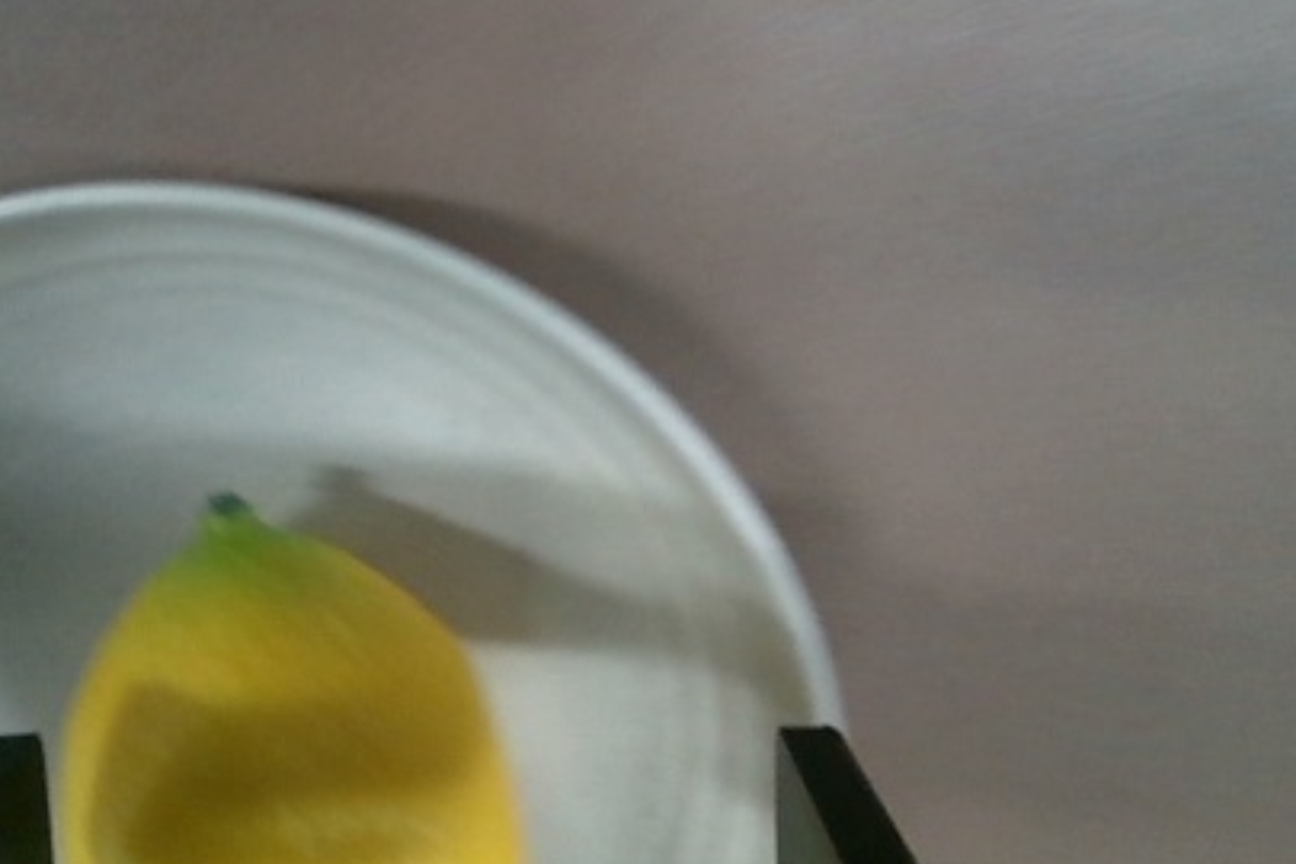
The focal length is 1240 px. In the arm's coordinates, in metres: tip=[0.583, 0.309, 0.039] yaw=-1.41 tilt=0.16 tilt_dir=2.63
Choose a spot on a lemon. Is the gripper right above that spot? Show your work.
Lemon: at (292, 852)
Where the gripper would land: (416, 746)
Offset right in the picture ~ -0.013 m
Offset up in the picture ~ -0.004 m
Picture right, in the arm's axes = (cos(yaw), sin(yaw)) = (cos(-1.41), sin(-1.41)) = (0.160, -0.987)
Picture up, in the arm's axes = (-sin(yaw), cos(yaw)) = (0.987, 0.160)
Move = offset right * picture right + offset up * picture up = -0.013 * (0.160, -0.987) + (-0.004) * (0.987, 0.160) = (-0.006, 0.012) m
Goal = tip + move = (0.583, 0.309) + (-0.006, 0.012) = (0.577, 0.321) m
Distance to move = sqrt((-0.006)**2 + 0.012**2) = 0.013 m
Lined up (within 0.02 m)? 0.013 < 0.02, so yes
